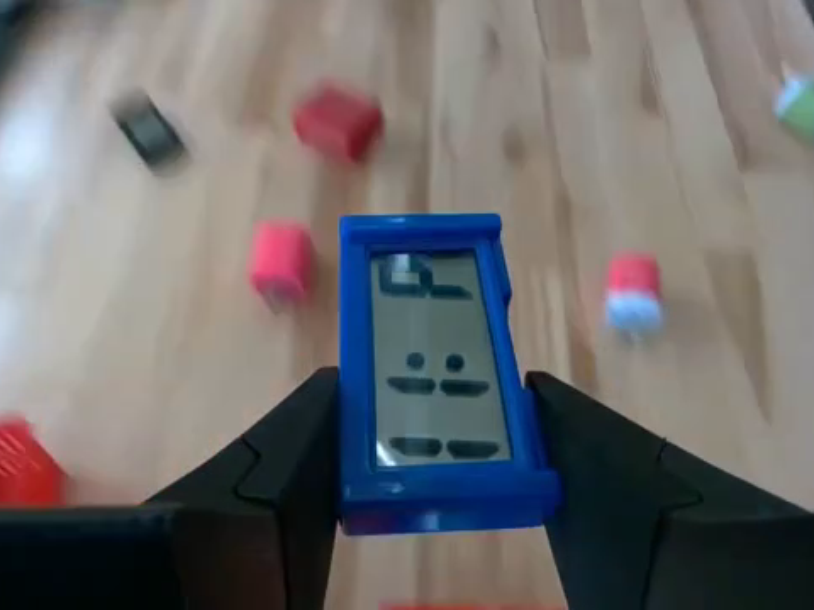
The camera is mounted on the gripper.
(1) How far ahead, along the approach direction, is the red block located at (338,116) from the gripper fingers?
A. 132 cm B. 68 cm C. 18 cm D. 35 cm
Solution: D
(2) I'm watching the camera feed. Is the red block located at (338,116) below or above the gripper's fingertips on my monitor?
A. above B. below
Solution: A
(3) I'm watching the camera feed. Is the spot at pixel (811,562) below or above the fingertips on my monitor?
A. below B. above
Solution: A
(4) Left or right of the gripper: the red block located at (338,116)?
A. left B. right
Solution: A
